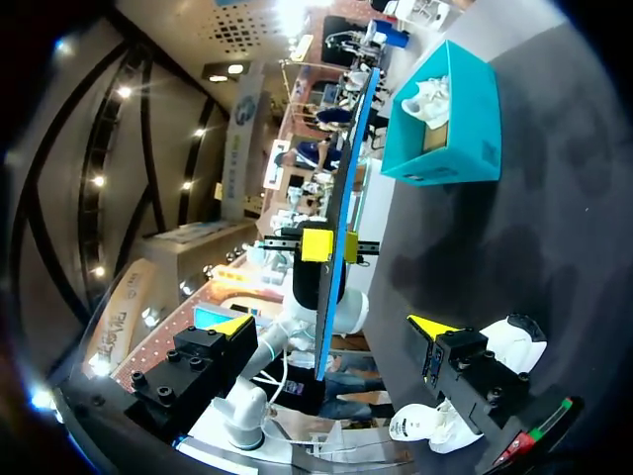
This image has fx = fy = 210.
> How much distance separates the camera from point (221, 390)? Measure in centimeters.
6.3
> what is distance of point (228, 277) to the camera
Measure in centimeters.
498.6
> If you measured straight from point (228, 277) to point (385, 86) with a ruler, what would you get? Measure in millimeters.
6039
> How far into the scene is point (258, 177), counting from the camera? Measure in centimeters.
632.6
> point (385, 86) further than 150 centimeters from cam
yes
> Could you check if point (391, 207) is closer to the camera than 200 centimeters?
yes
